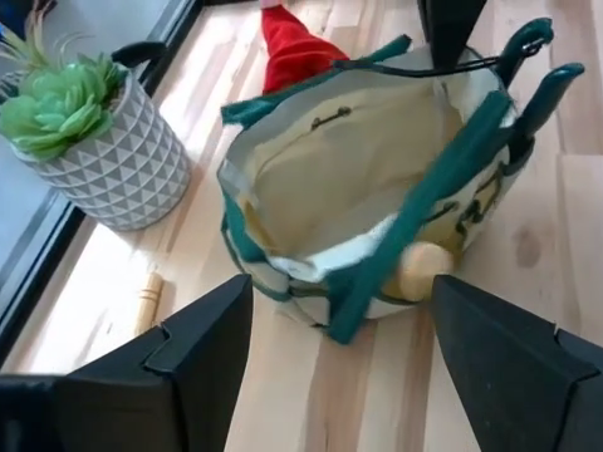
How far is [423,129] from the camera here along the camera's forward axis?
28.2 cm

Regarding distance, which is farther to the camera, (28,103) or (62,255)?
(62,255)

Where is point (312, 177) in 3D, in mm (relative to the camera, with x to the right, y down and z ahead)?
(7, -34, 284)

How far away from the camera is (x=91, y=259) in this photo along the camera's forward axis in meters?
0.451

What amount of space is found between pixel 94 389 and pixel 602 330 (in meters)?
0.343

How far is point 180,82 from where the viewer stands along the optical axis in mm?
588

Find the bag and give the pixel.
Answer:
(361, 188)

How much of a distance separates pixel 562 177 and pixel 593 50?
17.2 centimetres

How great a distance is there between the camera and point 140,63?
0.591 metres

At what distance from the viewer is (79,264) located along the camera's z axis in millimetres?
452

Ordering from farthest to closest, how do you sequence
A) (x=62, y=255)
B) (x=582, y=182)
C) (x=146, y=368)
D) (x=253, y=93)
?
(x=253, y=93) > (x=62, y=255) > (x=582, y=182) > (x=146, y=368)

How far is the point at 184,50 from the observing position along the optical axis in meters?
0.631

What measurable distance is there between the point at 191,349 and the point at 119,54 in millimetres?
623

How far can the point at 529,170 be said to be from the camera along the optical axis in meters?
0.366

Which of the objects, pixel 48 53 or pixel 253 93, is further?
pixel 253 93

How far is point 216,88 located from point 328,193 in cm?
33.9

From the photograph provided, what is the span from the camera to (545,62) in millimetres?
428

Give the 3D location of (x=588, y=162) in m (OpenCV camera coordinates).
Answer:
(0.255, -0.056, 0.355)

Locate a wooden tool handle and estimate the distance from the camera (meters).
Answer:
[423, 265], 0.210 meters
